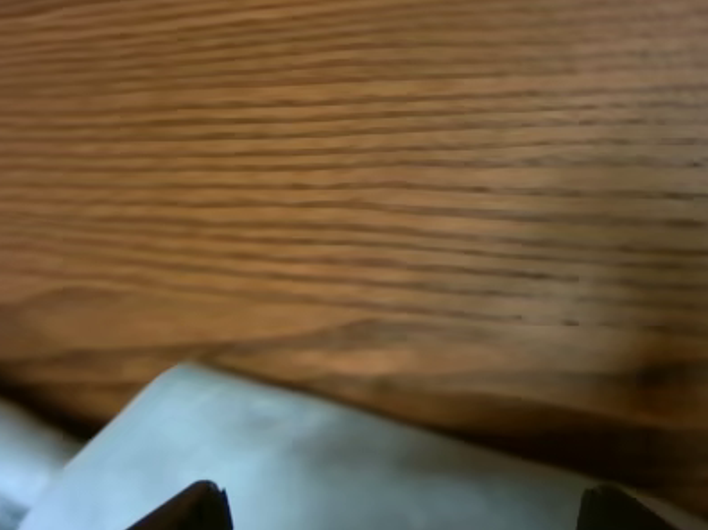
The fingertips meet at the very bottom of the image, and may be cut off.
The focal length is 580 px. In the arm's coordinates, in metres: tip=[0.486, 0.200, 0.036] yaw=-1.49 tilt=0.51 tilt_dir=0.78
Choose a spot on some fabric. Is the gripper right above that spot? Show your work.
Fabric: pixel (404, 527)
Where the gripper would land: (458, 450)
Offset right in the image ≈ -0.010 m
Offset up in the image ≈ -0.016 m
Image right, in the arm's axes = (cos(yaw), sin(yaw)) = (cos(-1.49), sin(-1.49)) = (0.081, -0.997)
Image up, in the arm's axes = (-sin(yaw), cos(yaw)) = (0.997, 0.081)
Move = offset right * image right + offset up * image up = -0.010 * (0.081, -0.997) + (-0.016) * (0.997, 0.081) = (-0.017, 0.009) m
New position = tip + move = (0.486, 0.200) + (-0.017, 0.009) = (0.469, 0.209) m
Distance to move = sqrt((-0.017)^2 + 0.009^2) = 0.019 m
Lined up (within 0.02 m)? 0.019 < 0.02, so yes
